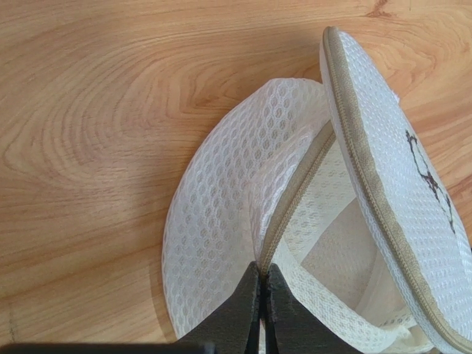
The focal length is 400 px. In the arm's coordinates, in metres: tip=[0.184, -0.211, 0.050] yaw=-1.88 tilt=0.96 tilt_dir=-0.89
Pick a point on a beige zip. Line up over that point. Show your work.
Beige zip: pixel (383, 230)
Where the gripper would land: (204, 255)
Error right in the image ≈ 0.015 m
Error up in the image ≈ 0.021 m
Image right, in the arm's axes = (cos(yaw), sin(yaw)) = (cos(-1.88), sin(-1.88)) = (-0.304, -0.953)
Image up, in the arm's axes = (-sin(yaw), cos(yaw)) = (0.953, -0.304)
Move = error right × image right + error up × image up = 0.015 × (-0.304, -0.953) + 0.021 × (0.953, -0.304) = (0.015, -0.021) m
Target = tip + move = (0.184, -0.211) + (0.015, -0.021) = (0.199, -0.232) m
Distance to move = √(0.015² + (-0.021)²) = 0.026 m
Lined up before the move (within 0.02 m)? 0.026 ≥ 0.02, so no
